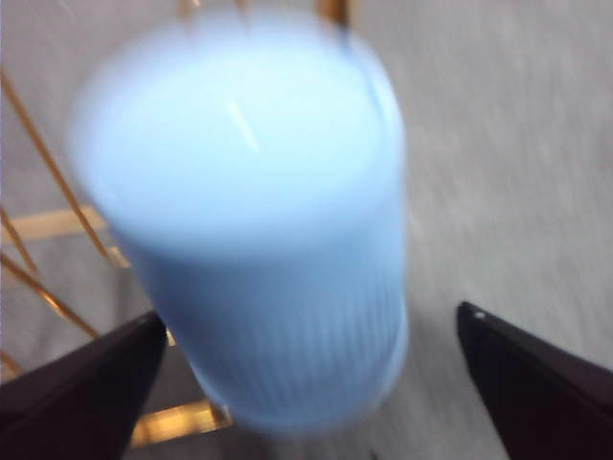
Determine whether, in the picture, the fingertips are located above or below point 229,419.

above

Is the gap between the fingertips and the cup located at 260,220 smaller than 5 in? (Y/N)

Y

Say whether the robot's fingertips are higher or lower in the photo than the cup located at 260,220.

lower

